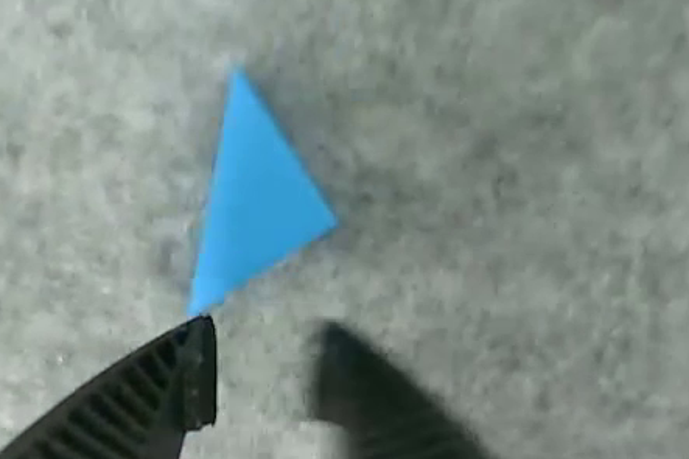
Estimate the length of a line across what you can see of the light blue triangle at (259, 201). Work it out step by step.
Real size: about 2.5 cm
Endpoints: (209, 192), (333, 215)
Apparent size = sqrt((333 - 209)^2 + (215 - 192)^2) = 126 px
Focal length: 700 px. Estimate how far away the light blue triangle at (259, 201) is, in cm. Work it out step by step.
Distance from the camera = focal length * real size / apparent size = 700 * 2.5 / 126 = 13.9 cm
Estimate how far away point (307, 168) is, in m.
0.141
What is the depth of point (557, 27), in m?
0.133
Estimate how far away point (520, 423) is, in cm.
14.9
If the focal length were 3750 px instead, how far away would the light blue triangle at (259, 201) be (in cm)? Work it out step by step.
Distance from the camera = focal length * real size / apparent size = 3750 * 2.5 / 126 = 74.4 cm
